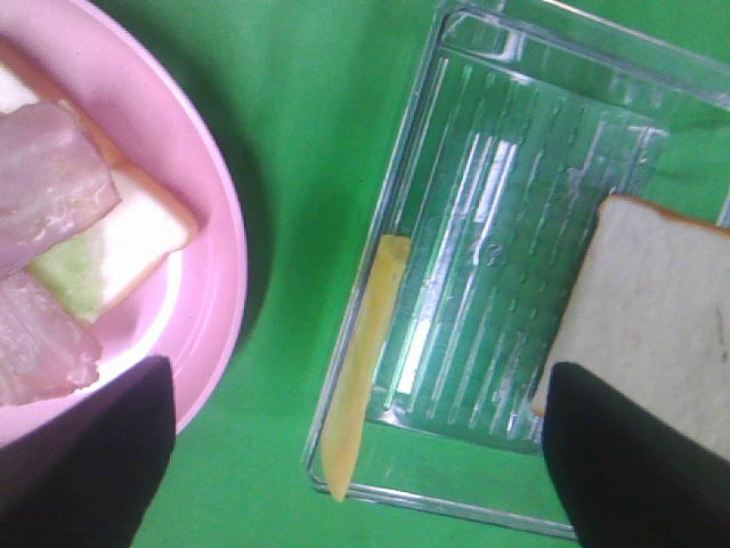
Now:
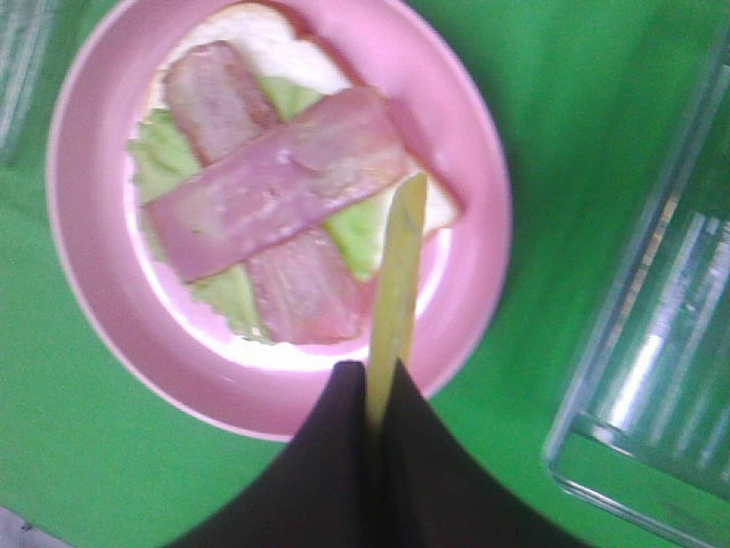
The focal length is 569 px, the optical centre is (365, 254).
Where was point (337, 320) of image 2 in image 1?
[65, 368]
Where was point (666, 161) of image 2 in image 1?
[393, 153]
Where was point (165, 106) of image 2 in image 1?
out of view
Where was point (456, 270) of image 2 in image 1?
[201, 290]
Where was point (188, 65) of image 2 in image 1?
out of view
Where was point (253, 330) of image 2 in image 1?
out of view
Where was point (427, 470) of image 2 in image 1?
on the gripper
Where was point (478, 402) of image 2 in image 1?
[250, 415]
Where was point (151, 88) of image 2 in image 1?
out of view
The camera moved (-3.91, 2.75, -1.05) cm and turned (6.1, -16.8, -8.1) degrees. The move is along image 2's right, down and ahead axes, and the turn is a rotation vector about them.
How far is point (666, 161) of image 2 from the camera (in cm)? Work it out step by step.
Match in image 1: (393, 153)
Lens distortion: small
With the camera's turn undone = (393, 153) rotated by (-6.1, 16.8, 8.1) degrees = (577, 228)
Parallax in x = 577 - 666 = -89 px
Pixels from centre = 577 - 365 = 212 px
Depth = (focal length * move right - pixels from centre * move ahead) / parallax = (569 * (-3.91) - 212 * (-1.05)) / (-89) = (-2224.79 - (-222.6)) / (-89) = -2002.19 / (-89) = 22.5 cm
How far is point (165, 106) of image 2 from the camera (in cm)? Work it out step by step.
Match in image 1: out of view, so can't triangulate
Estimated depth ≈ 25.3 cm
